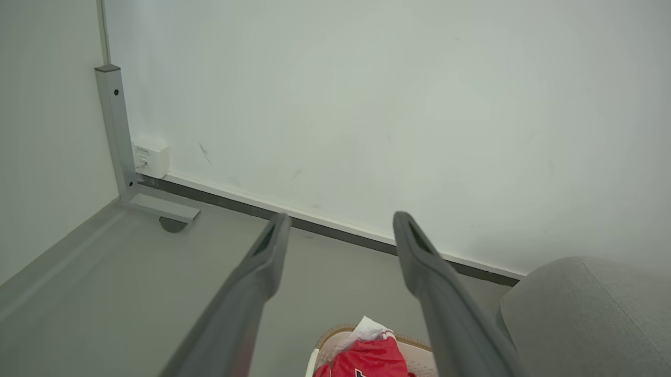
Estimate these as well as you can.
Let me know the depth of the spot at pixel (225, 20). [m] Tell me briefly.
Answer:
It's about 0.53 metres away.
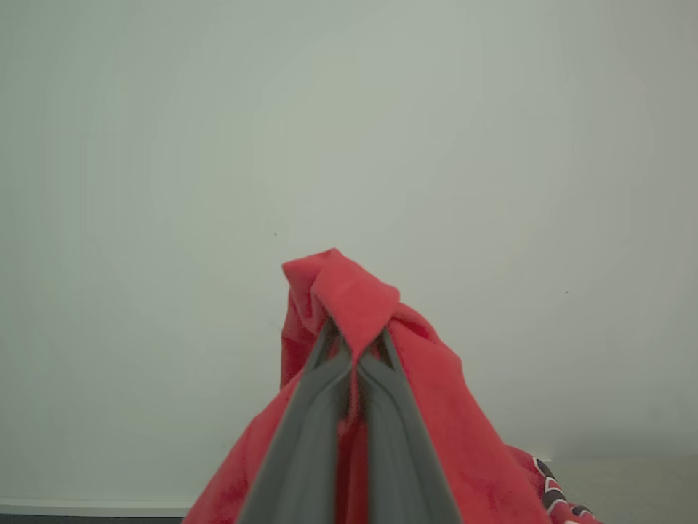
Let me know the depth of the spot at pixel (270, 379). [m] Tell me briefly.
Answer:
It's about 0.60 metres away.
